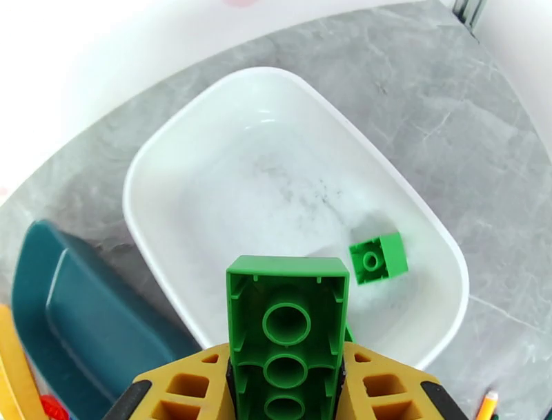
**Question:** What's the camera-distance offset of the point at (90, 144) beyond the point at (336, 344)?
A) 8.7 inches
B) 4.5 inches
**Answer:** A)

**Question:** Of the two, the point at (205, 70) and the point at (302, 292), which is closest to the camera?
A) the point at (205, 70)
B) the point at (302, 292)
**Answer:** B)

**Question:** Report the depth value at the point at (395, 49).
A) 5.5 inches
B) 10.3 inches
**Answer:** B)

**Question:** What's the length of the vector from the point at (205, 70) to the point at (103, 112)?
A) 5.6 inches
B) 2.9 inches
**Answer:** A)

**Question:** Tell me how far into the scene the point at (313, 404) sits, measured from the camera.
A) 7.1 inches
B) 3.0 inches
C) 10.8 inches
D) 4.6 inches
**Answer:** B)

